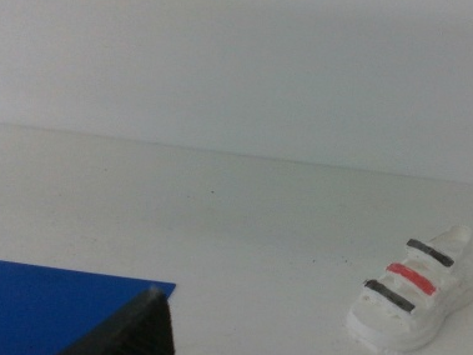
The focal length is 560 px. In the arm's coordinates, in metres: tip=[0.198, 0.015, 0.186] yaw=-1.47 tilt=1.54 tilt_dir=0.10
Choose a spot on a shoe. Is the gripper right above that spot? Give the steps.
Shoe: pixel (412, 294)
Spot straight below the gripper: below the picture
Offset right in the picture ≈ 0.067 m
Offset up in the picture ≈ 0.223 m
Picture right, in the arm's axes = (cos(yaw), sin(yaw)) = (cos(-1.47), sin(-1.47)) = (0.101, -0.995)
Picture up, in the arm's axes = (-sin(yaw), cos(yaw)) = (0.995, 0.101)
Move = offset right × picture right + offset up × picture up = 0.067 × (0.101, -0.995) + 0.223 × (0.995, 0.101) = (0.229, -0.044) m
New position = tip + move = (0.198, 0.015) + (0.229, -0.044) = (0.427, -0.029) m
Distance to move = √(0.229² + (-0.044)²) = 0.233 m
Lined up (within 0.02 m)? 0.233 ≥ 0.02, so no
